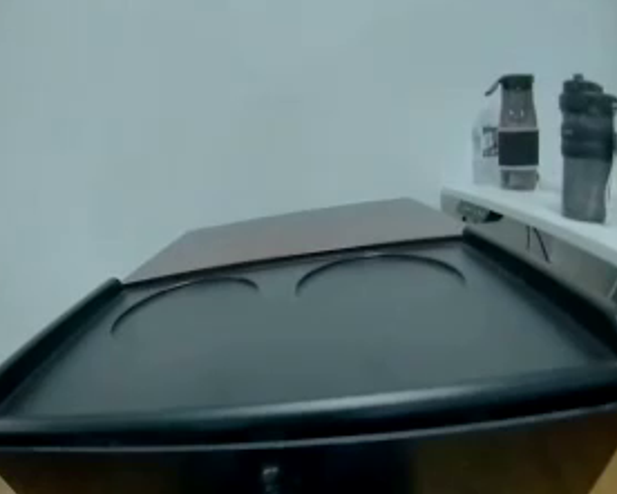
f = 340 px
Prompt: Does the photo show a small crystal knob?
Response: No

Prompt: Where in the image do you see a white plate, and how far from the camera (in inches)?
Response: I don't see any white plate in this image.

